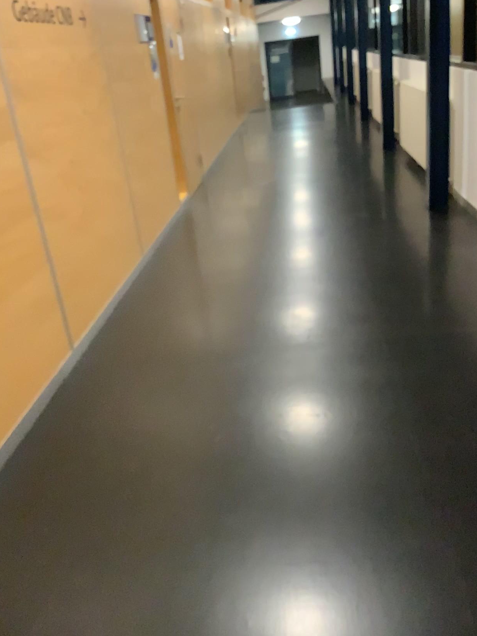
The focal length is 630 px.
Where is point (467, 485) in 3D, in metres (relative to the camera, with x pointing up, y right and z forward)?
(-0.56, 0.76, 2.09)

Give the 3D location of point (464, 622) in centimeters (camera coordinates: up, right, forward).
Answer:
(-78, 58, 162)

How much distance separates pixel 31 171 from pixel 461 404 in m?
2.20

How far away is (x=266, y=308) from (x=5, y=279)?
1554 mm

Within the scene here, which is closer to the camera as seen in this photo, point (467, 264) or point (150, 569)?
point (150, 569)

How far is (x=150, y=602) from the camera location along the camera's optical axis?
5.91 ft

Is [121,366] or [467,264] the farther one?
[467,264]

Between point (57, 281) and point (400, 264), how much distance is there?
219 cm

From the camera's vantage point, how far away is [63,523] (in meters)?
2.17

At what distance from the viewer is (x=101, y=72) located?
4118 mm

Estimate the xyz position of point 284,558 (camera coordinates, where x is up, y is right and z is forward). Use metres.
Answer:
(-0.72, 0.14, 1.89)

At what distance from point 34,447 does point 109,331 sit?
1.14m

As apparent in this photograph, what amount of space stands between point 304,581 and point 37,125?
243 cm

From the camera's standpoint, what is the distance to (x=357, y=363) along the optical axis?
2.95 m

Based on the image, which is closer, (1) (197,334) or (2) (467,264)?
(1) (197,334)

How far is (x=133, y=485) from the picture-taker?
7.59 feet

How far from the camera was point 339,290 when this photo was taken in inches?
150

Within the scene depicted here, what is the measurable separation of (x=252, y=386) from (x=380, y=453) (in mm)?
754

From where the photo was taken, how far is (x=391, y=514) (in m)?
2.01

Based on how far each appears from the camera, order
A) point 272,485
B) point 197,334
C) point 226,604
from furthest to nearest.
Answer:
point 197,334 → point 272,485 → point 226,604

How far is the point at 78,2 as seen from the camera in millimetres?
3751

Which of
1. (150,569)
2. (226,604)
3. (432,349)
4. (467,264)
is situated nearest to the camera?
(226,604)

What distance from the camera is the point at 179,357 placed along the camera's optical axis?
3249 millimetres
